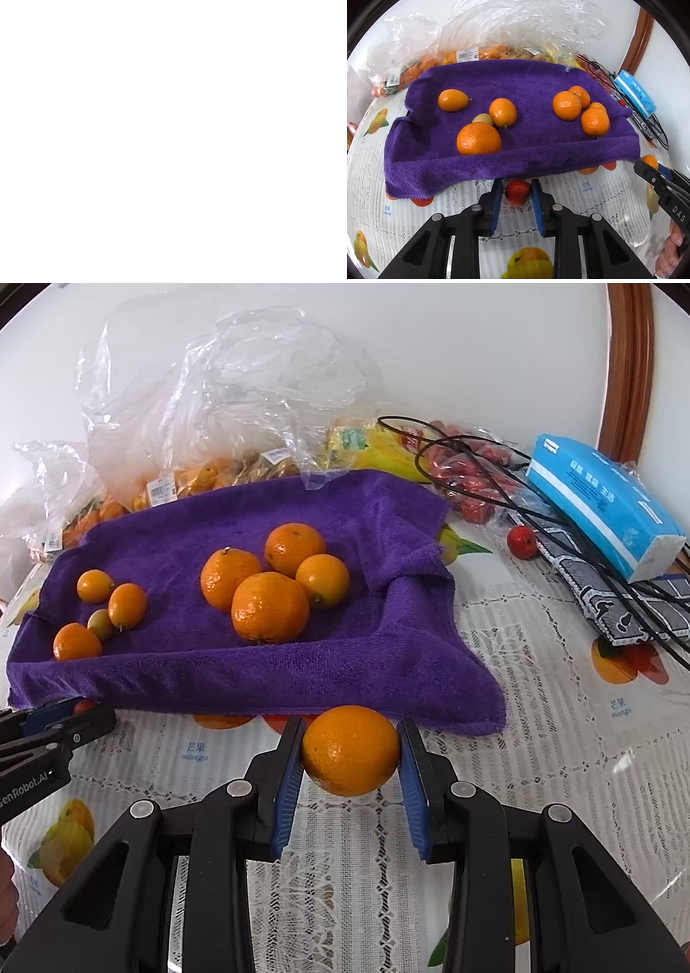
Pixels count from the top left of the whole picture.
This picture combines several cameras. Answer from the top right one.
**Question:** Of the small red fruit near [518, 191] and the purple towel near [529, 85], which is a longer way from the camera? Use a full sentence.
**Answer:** Seen from the camera, of the small red fruit near [518, 191] and the purple towel near [529, 85] the further one is the purple towel.

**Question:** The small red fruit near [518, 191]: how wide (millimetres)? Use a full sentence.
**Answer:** The small red fruit near [518, 191] is approximately 21 millimetres in width.

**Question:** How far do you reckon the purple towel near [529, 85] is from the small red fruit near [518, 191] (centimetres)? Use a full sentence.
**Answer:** Between the purple towel near [529, 85] and the small red fruit near [518, 191], the distance is 19.1 centimetres.

